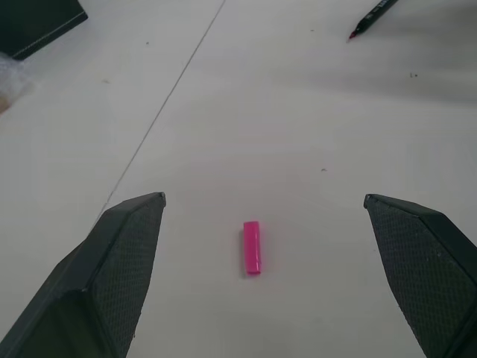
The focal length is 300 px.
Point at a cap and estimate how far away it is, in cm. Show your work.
Location: (253, 247)
Opposite edges: (250, 221), (252, 275)
Size in the image = √((252 - 250)² + (275 - 221)²) = 54 px
Actual size ≈ 3.3 cm
Distance from the camera = focal length · actual size / size in the image = 300 · 3.3 / 54 = 18.3 cm
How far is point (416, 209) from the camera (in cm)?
7.9
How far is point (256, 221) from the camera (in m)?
0.20
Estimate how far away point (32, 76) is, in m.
0.37
